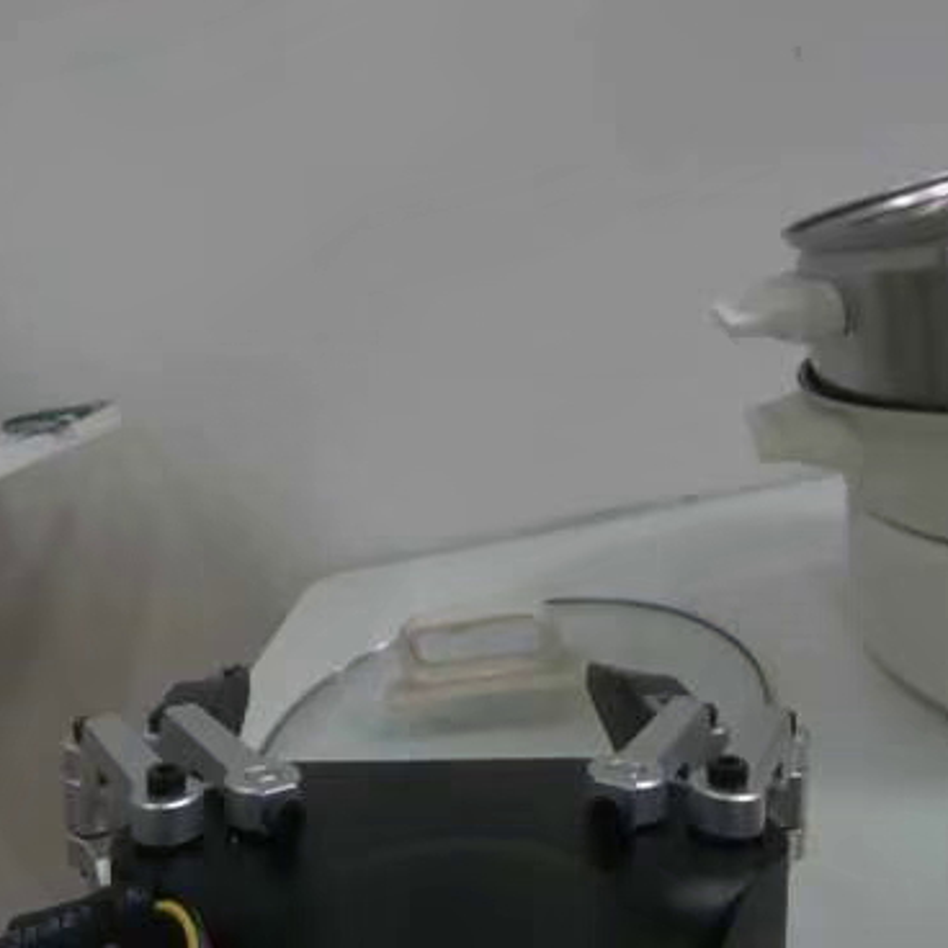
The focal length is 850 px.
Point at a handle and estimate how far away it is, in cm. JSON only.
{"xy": [789, 307], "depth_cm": 36.4}
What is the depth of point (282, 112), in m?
0.698
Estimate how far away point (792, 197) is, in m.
0.640
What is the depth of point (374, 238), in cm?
71.2
